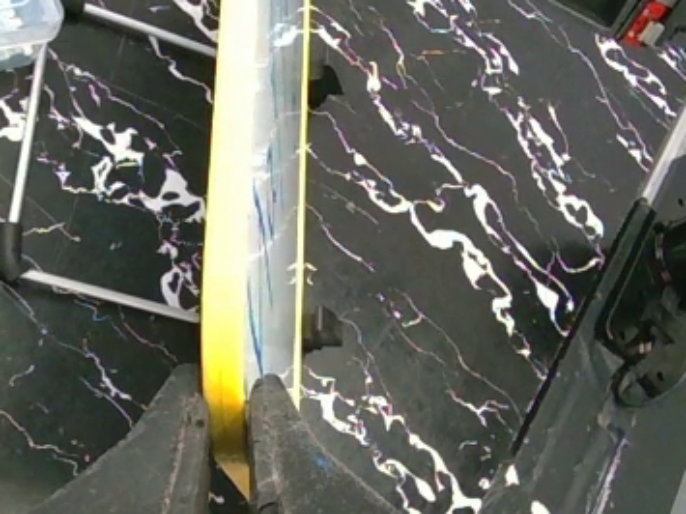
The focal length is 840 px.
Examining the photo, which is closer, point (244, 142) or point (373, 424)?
point (244, 142)

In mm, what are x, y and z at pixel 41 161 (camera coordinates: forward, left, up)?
(382, 143, 45)

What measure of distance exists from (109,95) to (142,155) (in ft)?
0.114

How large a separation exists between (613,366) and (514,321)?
0.285 ft

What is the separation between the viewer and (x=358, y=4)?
53.4 cm

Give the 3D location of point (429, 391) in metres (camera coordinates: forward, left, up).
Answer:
(0.472, -0.047, -0.075)

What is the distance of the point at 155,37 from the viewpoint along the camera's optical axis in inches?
17.29

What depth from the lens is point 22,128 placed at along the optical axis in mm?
381

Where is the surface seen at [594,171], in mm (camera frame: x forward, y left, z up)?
(617, -174, 60)

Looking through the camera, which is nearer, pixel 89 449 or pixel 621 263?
pixel 89 449

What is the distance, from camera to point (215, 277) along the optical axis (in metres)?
0.130

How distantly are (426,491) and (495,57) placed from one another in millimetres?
305

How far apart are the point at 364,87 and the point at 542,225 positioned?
5.99 inches

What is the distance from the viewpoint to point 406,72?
54.0cm

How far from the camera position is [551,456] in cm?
51.0

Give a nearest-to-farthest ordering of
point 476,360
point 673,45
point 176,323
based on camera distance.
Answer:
point 176,323 → point 476,360 → point 673,45

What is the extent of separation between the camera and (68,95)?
1.315 feet

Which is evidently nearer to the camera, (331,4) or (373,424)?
(373,424)

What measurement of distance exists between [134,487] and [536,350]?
1.515 feet

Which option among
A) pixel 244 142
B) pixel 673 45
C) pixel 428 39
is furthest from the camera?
pixel 673 45

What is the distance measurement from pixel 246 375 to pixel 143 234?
279 mm

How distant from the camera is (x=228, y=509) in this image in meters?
0.381

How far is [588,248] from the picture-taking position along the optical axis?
1.925 ft
